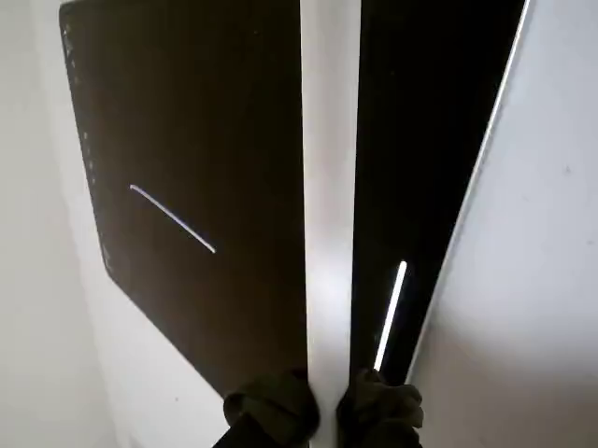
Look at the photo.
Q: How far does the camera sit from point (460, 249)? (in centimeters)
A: 6.9 cm.
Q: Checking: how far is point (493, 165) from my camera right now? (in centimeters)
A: 6.0 cm.
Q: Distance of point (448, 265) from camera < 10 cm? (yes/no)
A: Yes.
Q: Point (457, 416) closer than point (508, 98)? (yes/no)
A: No.
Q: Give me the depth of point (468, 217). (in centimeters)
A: 6.6 cm.
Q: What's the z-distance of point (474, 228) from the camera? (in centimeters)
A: 6.6 cm.
